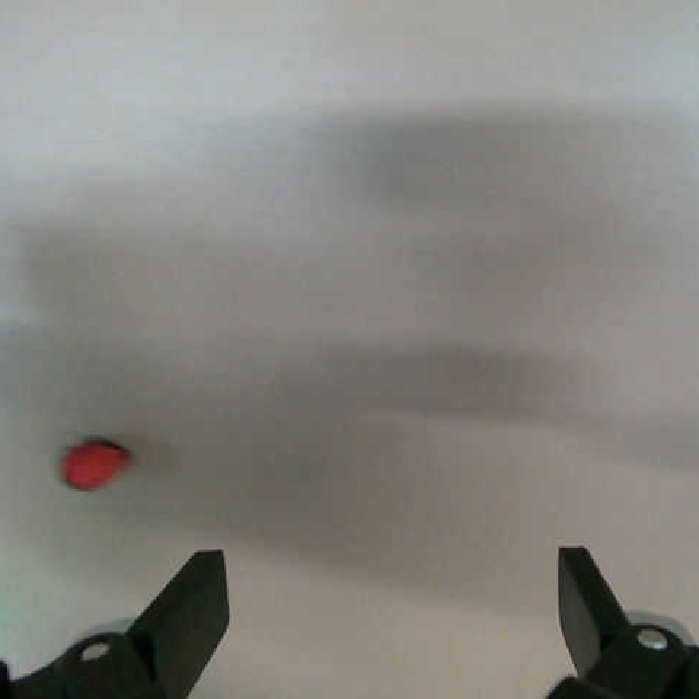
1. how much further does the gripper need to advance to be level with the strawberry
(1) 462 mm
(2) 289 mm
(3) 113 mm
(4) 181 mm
4
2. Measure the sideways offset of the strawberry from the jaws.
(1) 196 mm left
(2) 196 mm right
1
